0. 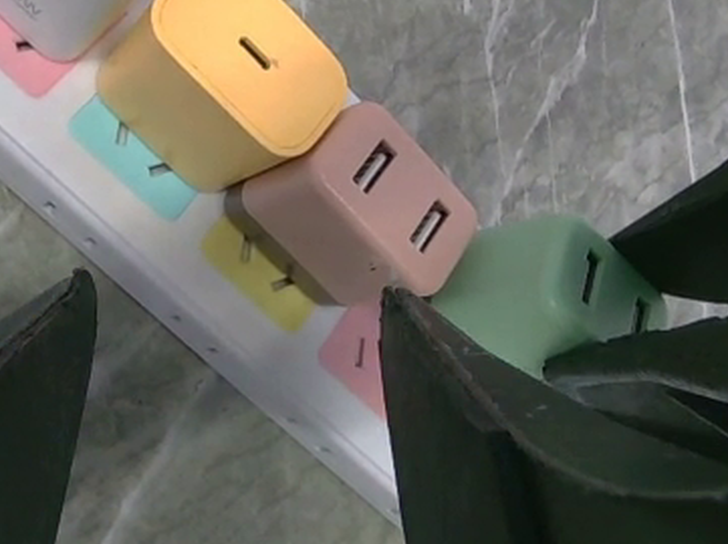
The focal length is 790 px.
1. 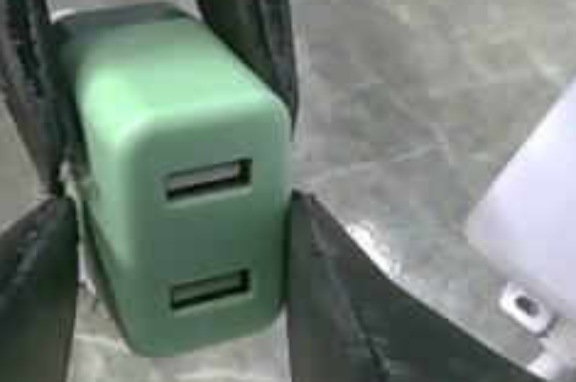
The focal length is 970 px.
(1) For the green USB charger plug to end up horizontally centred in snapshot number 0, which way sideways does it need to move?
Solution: left
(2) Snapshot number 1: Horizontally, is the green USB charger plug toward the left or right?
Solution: left
